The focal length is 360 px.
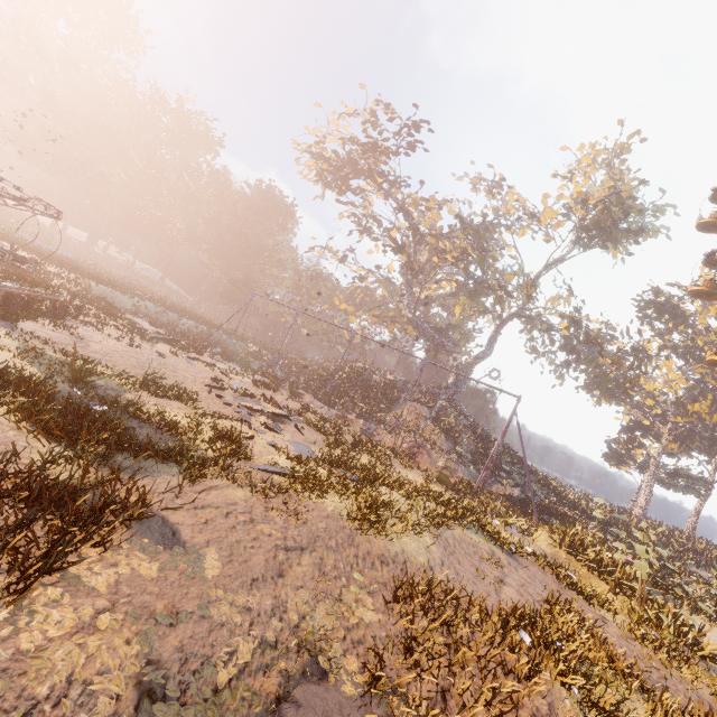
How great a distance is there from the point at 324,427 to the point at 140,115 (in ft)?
240

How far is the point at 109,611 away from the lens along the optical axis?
3.66 metres

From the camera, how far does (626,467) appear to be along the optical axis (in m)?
47.0

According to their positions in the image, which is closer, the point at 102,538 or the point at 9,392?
the point at 102,538

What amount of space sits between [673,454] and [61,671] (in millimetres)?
57944

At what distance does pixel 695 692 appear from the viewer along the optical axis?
7.71 m

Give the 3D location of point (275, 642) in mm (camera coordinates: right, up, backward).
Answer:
(-1047, -3562, -4496)

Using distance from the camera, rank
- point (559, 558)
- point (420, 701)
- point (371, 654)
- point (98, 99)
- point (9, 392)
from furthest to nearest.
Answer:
point (98, 99) > point (559, 558) > point (9, 392) > point (371, 654) > point (420, 701)

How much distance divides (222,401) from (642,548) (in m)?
15.7

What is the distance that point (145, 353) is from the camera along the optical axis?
614 inches

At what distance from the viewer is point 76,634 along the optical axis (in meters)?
3.28

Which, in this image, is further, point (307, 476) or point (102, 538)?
point (307, 476)

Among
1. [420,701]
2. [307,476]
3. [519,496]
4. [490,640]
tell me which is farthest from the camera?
[519,496]

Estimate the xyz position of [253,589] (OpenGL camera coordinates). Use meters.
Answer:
(-1.45, -3.20, -4.96)

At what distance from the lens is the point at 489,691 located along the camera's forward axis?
204 inches

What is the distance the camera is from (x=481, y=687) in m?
5.12

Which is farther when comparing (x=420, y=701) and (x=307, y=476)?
(x=307, y=476)

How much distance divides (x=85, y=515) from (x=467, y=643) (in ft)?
19.0

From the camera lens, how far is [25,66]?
176 feet

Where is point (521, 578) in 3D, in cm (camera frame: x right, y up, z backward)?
(449, -607, -988)

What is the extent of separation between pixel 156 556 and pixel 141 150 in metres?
85.7

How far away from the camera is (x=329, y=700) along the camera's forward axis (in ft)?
14.4

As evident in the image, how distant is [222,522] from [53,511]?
7.86 feet
